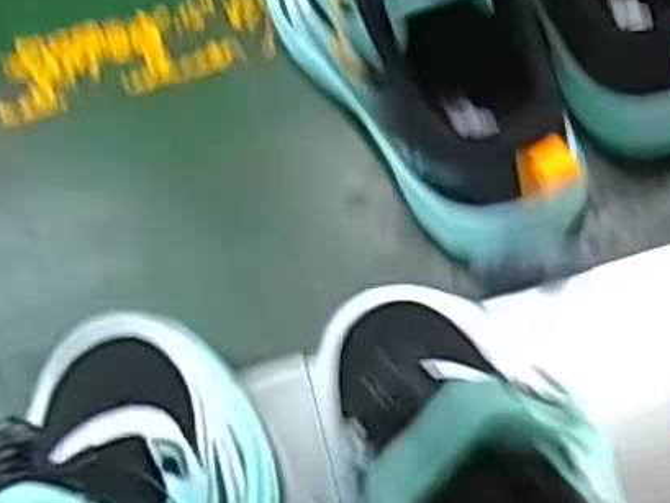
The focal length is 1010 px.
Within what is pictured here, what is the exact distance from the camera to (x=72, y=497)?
270mm

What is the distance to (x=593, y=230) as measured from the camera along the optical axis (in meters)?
0.428

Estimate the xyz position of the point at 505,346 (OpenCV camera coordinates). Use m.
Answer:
(0.068, 0.037, 0.389)

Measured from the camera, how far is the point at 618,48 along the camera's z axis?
0.388 metres

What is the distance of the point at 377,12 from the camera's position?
382 millimetres

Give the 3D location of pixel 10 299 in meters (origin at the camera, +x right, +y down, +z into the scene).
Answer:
(-0.128, 0.019, 0.471)

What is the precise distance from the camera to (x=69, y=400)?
395 millimetres

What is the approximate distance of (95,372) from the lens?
1.306ft

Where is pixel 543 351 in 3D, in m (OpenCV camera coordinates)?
(0.083, 0.040, 0.392)

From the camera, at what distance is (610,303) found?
40.0cm

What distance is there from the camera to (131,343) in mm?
399

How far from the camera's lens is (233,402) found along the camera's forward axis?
15.44 inches

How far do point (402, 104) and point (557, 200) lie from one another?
0.236 feet
